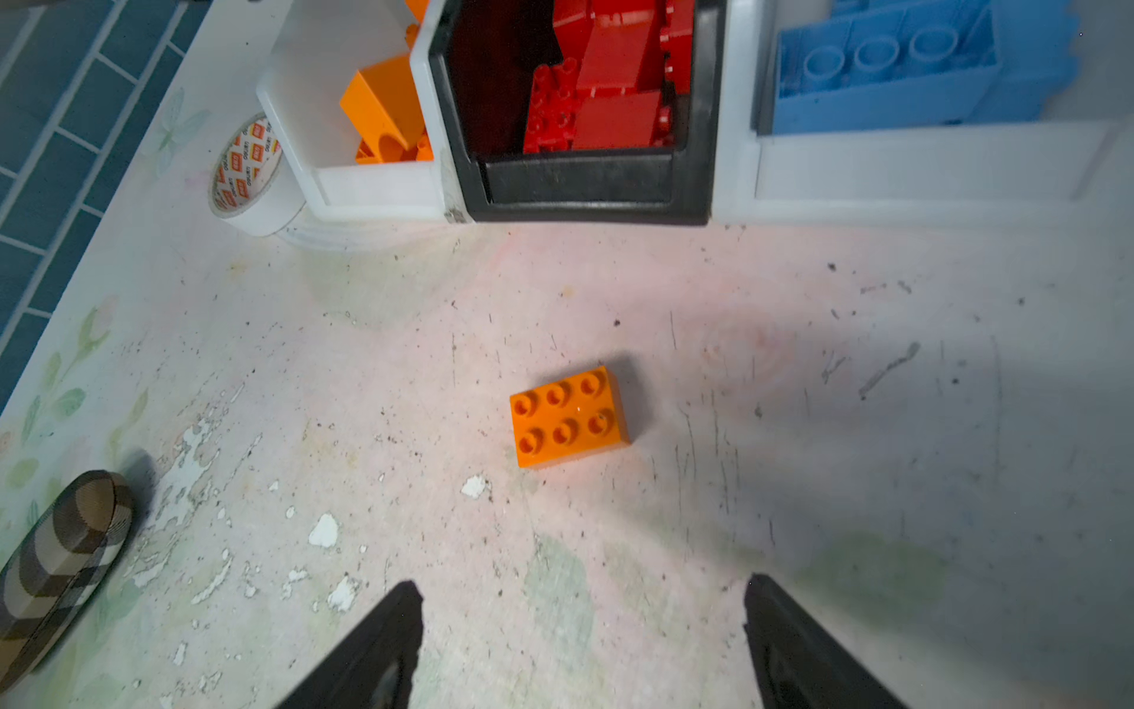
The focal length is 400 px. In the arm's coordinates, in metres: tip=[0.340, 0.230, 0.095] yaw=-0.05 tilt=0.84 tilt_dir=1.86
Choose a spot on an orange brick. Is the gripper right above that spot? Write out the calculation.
Orange brick: pixel (571, 418)
Going straight down, the gripper lands at: (642, 557)
Gap right in the image ≈ -0.024 m
Gap up in the image ≈ 0.053 m
Image right, in the arm's axes = (cos(yaw), sin(yaw)) = (cos(-0.05), sin(-0.05)) = (0.999, -0.050)
Image up, in the arm's axes = (-sin(yaw), cos(yaw)) = (0.050, 0.999)
Move = gap right · image right + gap up · image up = -0.024 · (0.999, -0.050) + 0.053 · (0.050, 0.999) = (-0.021, 0.054) m
Goal = tip + move = (0.340, 0.230) + (-0.021, 0.054) = (0.319, 0.284) m
Length of the move = √((-0.021)² + 0.054²) = 0.058 m
Lined up (within 0.02 m)? 0.058 ≥ 0.02, so no
